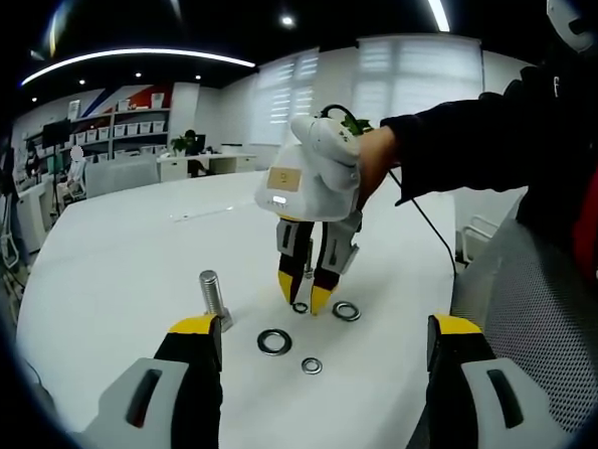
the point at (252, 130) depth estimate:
157.3 in
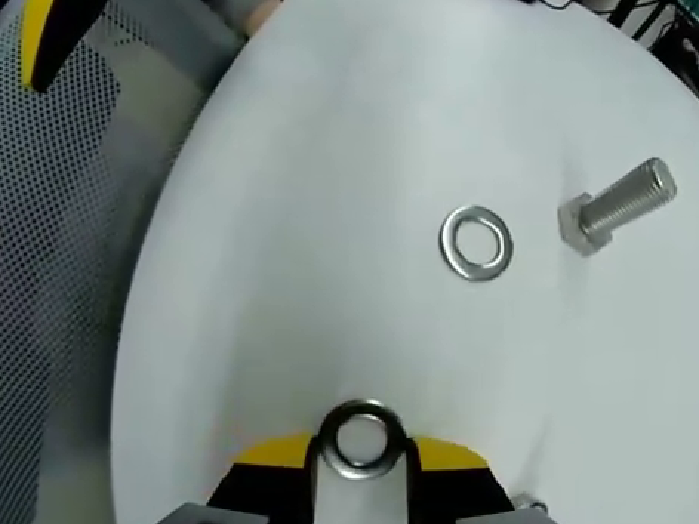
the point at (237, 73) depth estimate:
6.6 in
